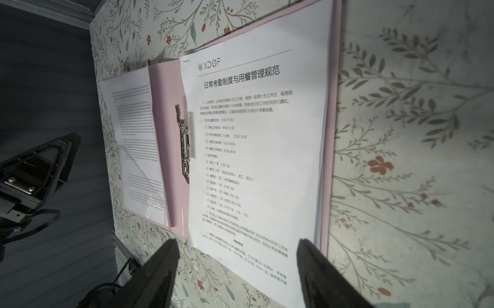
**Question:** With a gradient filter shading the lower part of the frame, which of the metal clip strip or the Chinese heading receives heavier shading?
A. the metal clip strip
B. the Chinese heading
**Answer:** A.

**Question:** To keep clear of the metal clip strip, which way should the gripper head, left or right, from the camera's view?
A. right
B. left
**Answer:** A.

